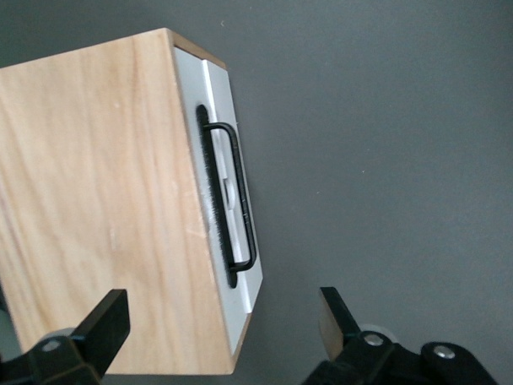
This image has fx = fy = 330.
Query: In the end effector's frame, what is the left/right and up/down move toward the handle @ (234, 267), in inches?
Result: left 0.1, then down 1.8
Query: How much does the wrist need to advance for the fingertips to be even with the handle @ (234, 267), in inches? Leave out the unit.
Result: 7.8
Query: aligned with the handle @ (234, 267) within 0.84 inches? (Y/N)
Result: N
